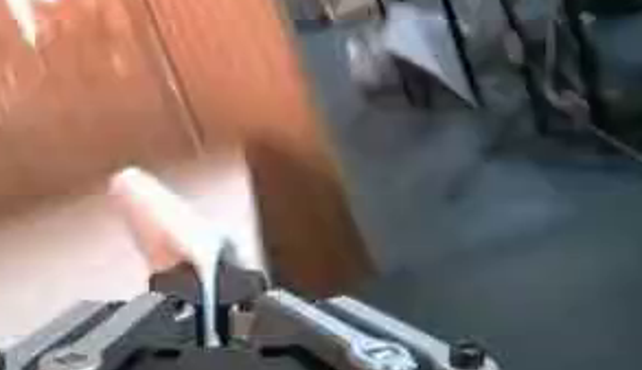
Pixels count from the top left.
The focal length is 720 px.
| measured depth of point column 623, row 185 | 2.33 meters |
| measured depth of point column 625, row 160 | 2.44 meters |
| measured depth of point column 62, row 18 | 1.23 meters |
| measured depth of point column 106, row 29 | 1.24 meters |
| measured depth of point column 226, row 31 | 1.09 meters |
